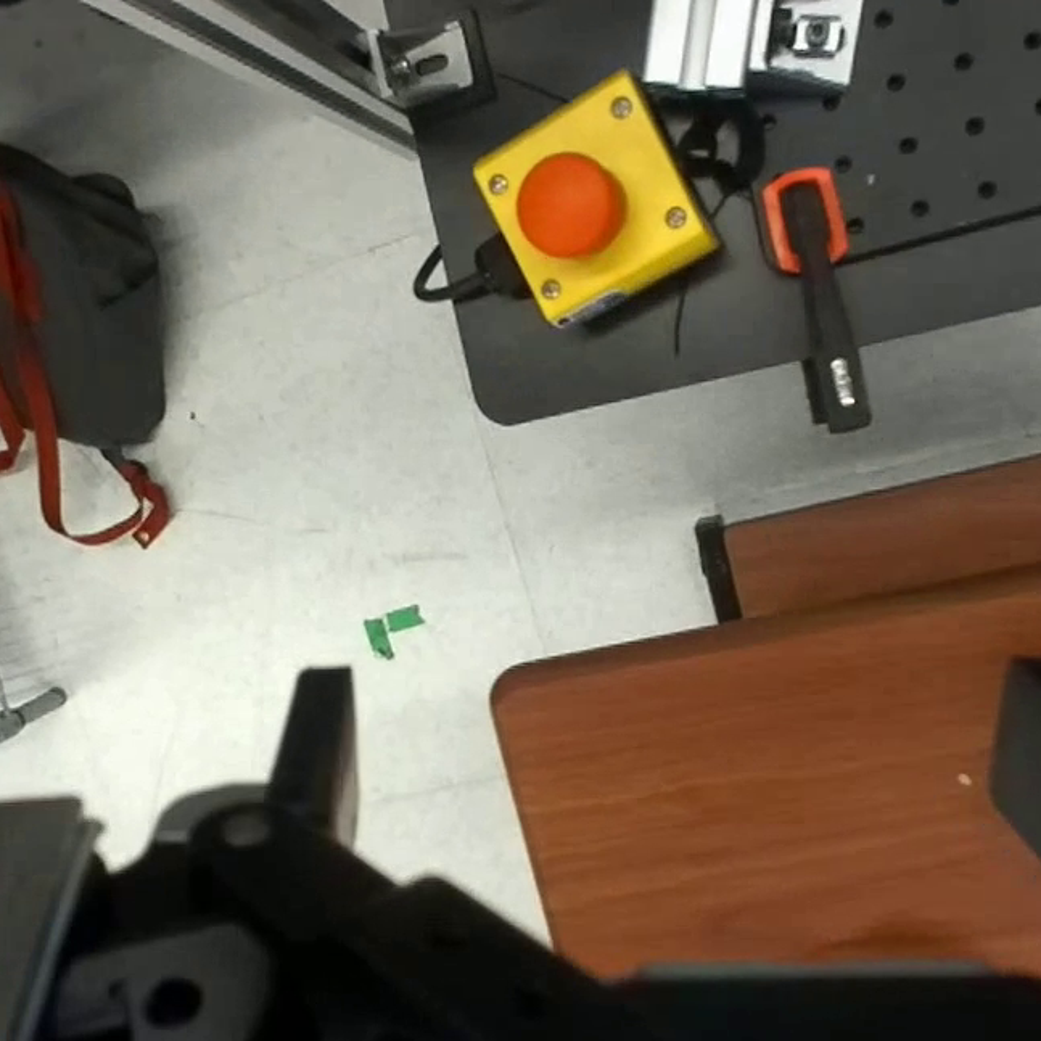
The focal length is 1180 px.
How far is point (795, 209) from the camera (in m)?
0.501
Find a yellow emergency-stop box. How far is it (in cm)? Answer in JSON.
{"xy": [597, 200], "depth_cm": 45.3}
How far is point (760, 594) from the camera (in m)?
1.253
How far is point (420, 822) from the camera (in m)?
1.462
